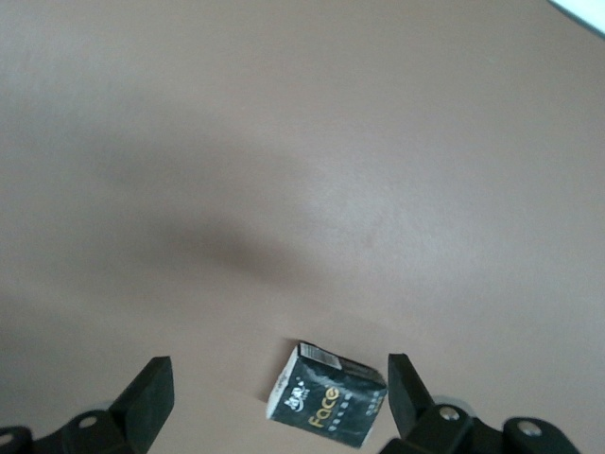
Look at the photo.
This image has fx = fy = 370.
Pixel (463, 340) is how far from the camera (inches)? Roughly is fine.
11 inches.

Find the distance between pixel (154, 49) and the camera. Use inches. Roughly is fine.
10 inches.

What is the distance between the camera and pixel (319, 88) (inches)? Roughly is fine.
10 inches.

